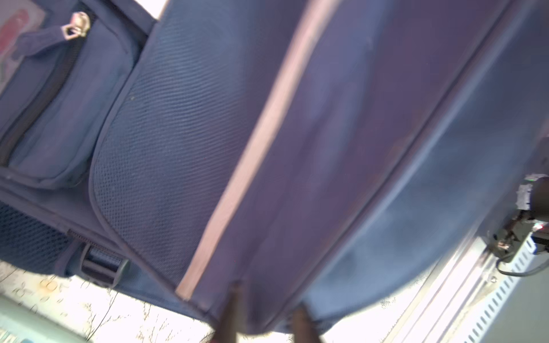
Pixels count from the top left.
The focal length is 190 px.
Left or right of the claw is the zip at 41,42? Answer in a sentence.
The zip at 41,42 is positioned to the gripper's left.

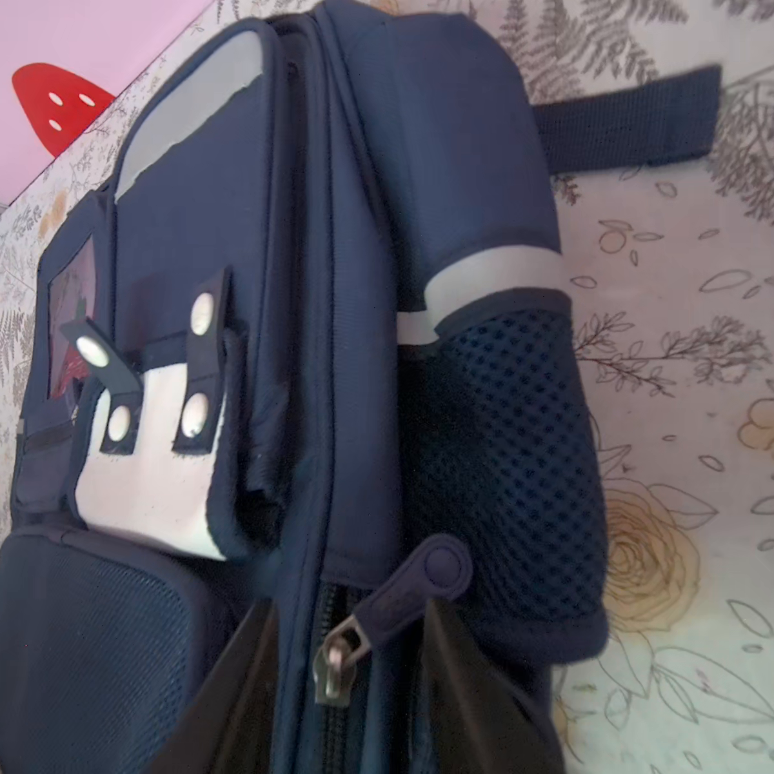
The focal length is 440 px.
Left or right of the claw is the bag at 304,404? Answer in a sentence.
The bag at 304,404 is positioned to the gripper's left.

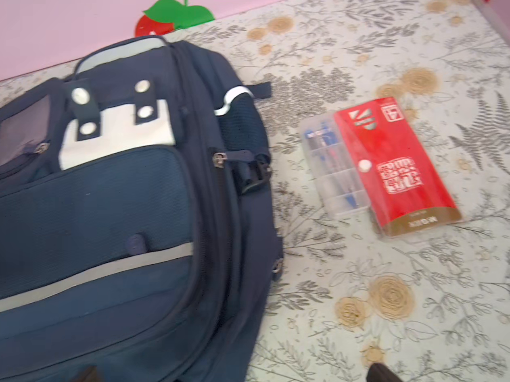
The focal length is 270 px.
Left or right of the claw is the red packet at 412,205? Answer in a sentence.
The red packet at 412,205 is positioned to the gripper's right.

